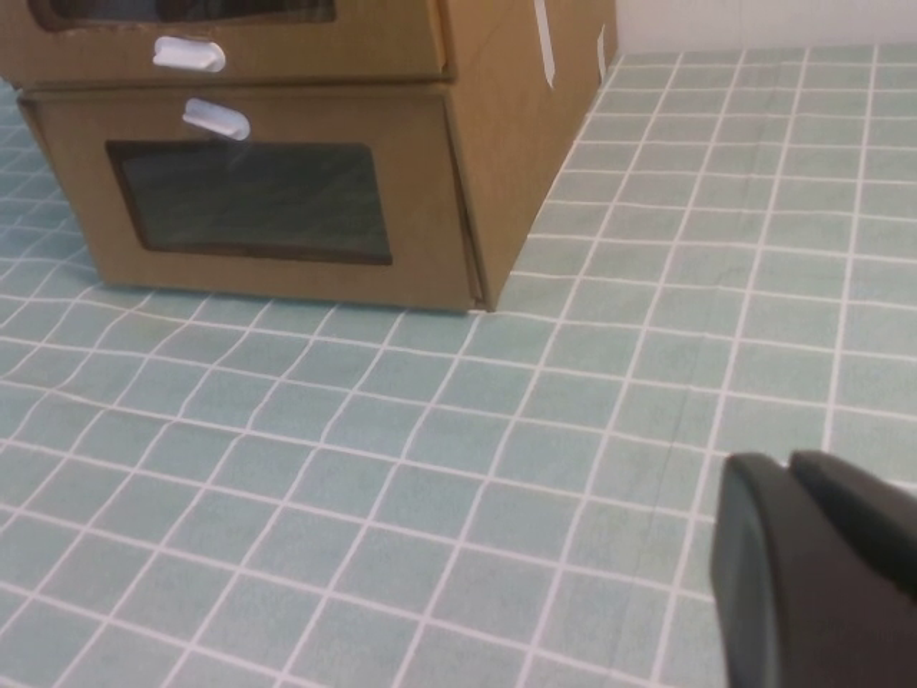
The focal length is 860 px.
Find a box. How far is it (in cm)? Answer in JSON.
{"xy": [370, 194], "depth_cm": 49.4}
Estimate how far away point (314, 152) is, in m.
0.49
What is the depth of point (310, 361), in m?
0.52
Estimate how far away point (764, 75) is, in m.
0.69
